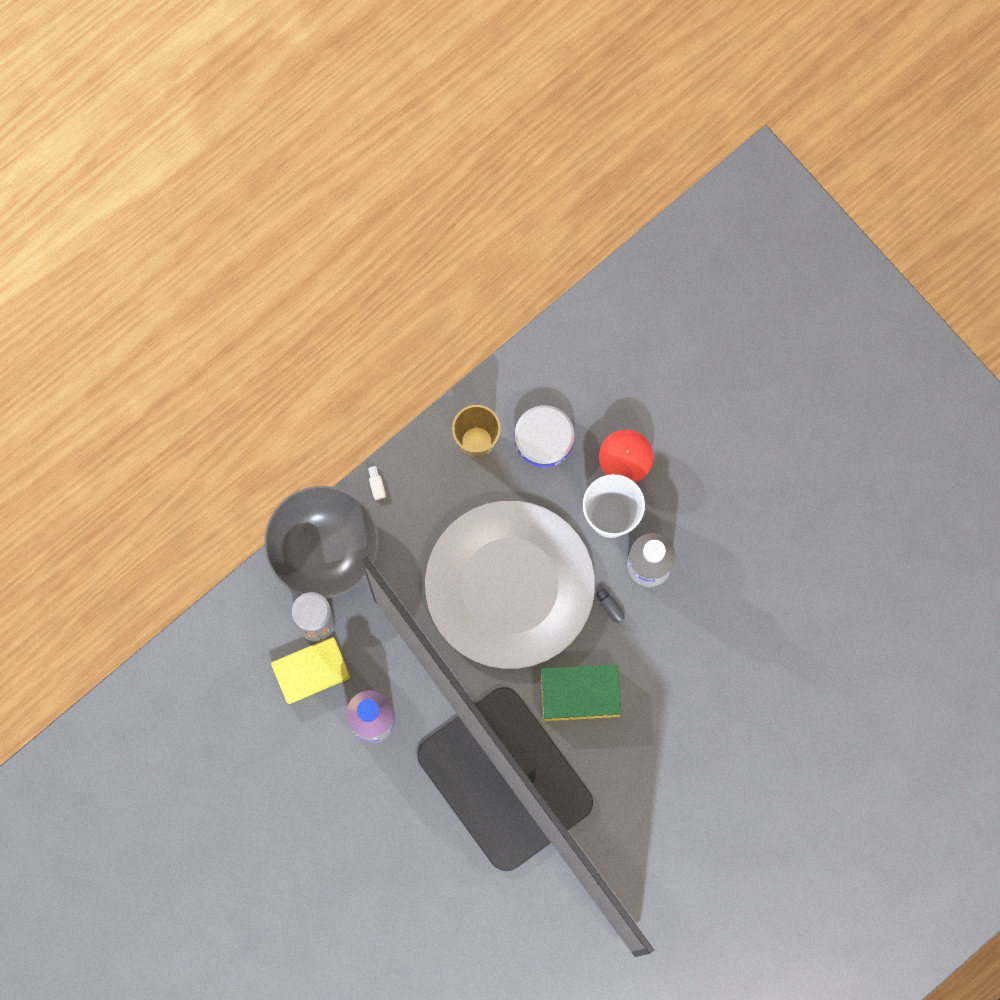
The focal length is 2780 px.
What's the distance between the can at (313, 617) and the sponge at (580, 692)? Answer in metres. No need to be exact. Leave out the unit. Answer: 0.4
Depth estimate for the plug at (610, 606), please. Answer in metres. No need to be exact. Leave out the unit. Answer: 3.9
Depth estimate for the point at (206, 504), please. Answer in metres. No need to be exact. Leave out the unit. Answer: 4.9
